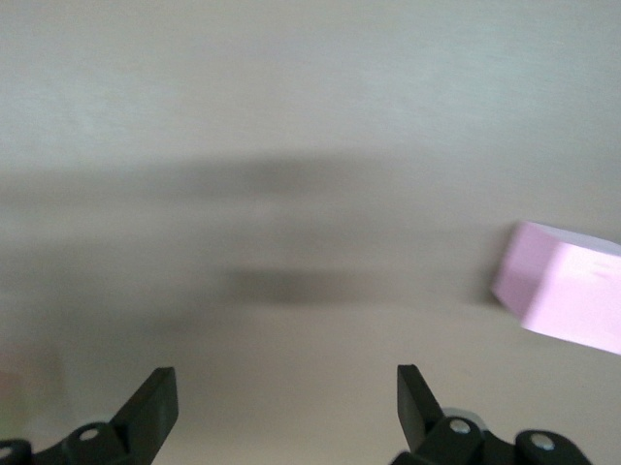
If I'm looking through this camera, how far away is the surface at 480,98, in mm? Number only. 255
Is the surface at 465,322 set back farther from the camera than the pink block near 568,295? yes
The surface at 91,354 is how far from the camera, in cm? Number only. 36.4
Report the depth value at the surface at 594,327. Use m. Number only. 0.230
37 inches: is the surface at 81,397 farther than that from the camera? no
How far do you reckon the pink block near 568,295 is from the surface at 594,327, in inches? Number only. 1.1
